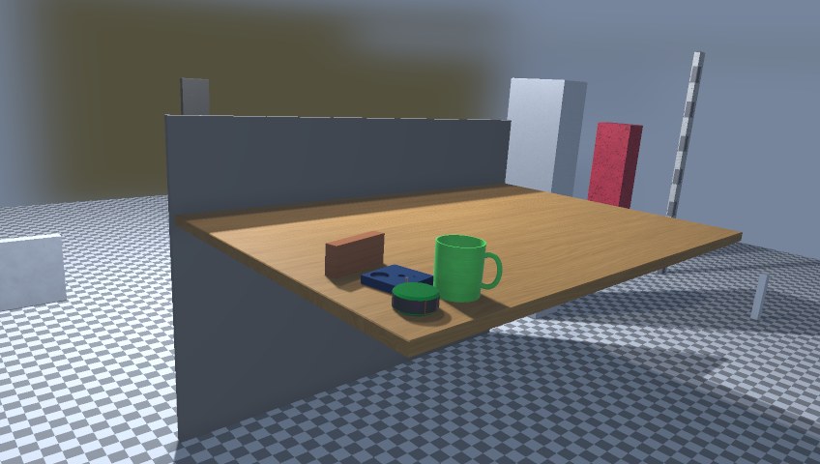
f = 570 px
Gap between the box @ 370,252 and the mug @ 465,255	6.9 inches
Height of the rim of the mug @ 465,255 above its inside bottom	4.0 inches
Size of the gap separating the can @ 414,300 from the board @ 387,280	0.5 inches
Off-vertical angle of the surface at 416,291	90 deg
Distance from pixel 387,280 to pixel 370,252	5.6 inches
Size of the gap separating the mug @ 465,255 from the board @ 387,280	0.6 inches
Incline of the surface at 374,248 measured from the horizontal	90 deg
